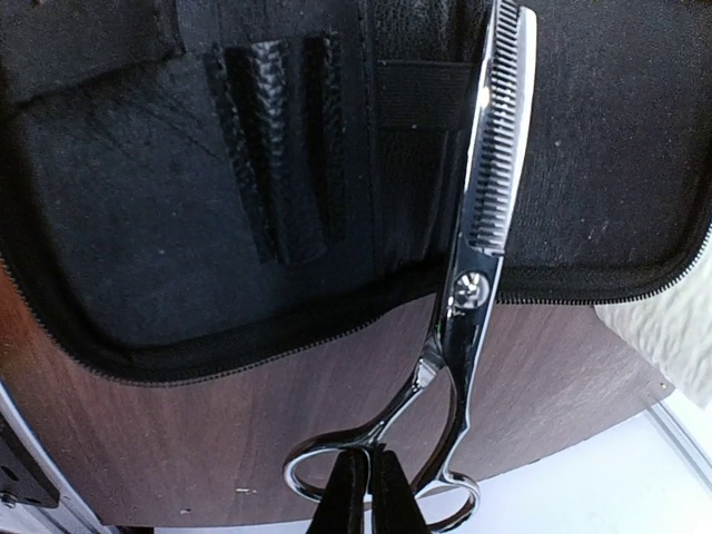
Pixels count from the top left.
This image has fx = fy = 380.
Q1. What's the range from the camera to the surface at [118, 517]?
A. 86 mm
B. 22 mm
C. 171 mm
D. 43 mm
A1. C. 171 mm

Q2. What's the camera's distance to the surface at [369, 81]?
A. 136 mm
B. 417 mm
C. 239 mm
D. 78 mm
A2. D. 78 mm

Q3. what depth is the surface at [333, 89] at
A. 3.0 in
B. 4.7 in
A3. A. 3.0 in

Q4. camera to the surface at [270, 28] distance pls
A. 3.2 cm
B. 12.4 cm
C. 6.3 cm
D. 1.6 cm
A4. C. 6.3 cm

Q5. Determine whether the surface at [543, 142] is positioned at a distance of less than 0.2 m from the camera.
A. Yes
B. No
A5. A. Yes

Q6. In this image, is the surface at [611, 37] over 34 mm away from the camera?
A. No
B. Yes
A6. B. Yes

